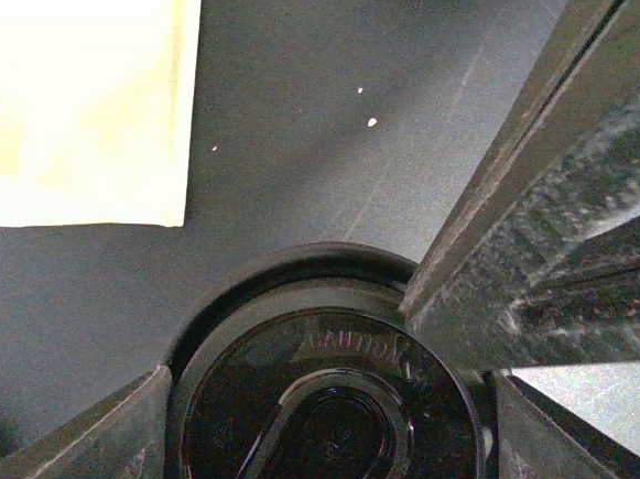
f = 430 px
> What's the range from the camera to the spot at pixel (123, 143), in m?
About 0.218 m.
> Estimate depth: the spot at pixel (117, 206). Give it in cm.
Around 21.6 cm.
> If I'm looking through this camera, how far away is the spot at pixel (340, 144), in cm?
It's about 21.6 cm away.
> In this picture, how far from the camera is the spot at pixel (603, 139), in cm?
Maybe 4.0 cm.
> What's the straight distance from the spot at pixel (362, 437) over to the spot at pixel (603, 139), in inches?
I get 2.8 in.
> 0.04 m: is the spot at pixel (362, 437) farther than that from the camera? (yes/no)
yes
